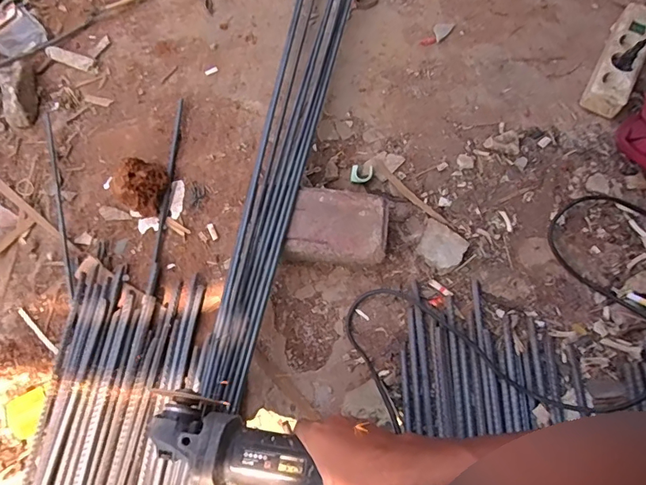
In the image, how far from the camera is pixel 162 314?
62.2 cm

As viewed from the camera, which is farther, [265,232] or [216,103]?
[216,103]

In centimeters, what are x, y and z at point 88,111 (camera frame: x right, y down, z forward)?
(-40.2, -22.5, 75.0)

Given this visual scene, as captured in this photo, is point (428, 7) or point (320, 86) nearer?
point (320, 86)

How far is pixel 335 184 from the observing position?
687 mm

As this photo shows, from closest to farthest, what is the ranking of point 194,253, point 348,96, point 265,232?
point 265,232, point 194,253, point 348,96

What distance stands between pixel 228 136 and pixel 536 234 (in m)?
0.499

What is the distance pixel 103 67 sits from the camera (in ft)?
2.538

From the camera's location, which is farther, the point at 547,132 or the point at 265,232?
the point at 547,132

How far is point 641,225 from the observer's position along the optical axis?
61.4 cm

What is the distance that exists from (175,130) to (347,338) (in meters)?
0.439

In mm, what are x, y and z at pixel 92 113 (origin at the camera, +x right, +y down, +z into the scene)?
(-393, -221, 747)

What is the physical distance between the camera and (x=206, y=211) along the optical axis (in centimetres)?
67.9

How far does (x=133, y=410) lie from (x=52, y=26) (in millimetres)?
708

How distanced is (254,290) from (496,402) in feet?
1.105

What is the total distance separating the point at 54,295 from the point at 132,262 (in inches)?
4.62

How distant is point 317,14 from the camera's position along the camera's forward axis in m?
0.768

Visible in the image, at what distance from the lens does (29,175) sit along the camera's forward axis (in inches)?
27.88

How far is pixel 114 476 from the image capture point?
1.764ft

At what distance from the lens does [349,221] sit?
1.976ft

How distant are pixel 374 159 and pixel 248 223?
9.04 inches

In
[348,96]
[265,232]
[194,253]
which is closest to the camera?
[265,232]

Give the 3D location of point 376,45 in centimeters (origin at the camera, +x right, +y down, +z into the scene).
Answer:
(9.3, -33.8, 75.2)
